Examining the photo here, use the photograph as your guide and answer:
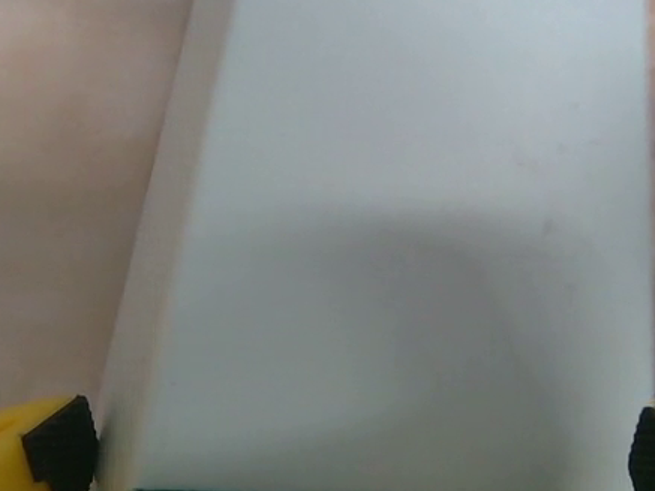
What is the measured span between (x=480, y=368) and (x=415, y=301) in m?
0.018

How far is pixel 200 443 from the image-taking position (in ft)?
0.288

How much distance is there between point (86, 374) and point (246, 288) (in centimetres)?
5.5

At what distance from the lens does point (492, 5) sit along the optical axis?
12.3 centimetres

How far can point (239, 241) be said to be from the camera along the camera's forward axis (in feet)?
0.303

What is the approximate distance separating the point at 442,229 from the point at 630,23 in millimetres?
90

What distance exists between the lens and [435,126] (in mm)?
111

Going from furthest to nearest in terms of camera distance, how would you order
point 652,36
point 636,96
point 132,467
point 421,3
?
point 652,36, point 636,96, point 421,3, point 132,467

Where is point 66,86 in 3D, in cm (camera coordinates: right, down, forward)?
(-5.8, -3.5, 13.2)

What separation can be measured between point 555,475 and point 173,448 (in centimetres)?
7.3

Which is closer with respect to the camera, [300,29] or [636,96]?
[300,29]

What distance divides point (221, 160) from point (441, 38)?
5.3 centimetres

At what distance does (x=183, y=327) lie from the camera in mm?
88

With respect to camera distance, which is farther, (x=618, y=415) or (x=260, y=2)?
(x=618, y=415)

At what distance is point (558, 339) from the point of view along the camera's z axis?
117 mm

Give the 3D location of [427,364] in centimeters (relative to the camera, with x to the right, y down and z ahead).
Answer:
(1.7, 2.1, 10.3)

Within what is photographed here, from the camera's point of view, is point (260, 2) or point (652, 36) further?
point (652, 36)

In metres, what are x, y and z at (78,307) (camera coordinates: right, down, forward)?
(-0.052, 0.013, 0.127)

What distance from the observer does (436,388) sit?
103 millimetres

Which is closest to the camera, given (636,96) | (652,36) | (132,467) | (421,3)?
(132,467)

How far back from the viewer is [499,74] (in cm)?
12.1

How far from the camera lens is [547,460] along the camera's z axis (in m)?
0.113
